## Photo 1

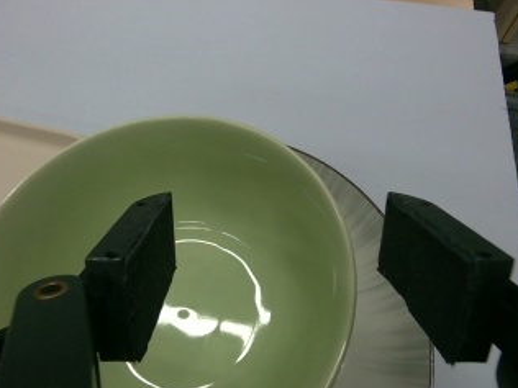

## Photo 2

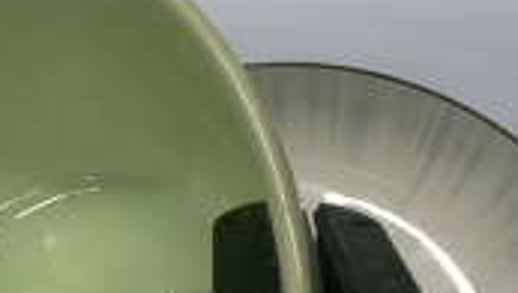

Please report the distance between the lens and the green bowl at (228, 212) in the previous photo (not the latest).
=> 0.164 meters
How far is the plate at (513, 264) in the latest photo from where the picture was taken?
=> 0.162 meters
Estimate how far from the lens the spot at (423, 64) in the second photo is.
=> 0.215 meters
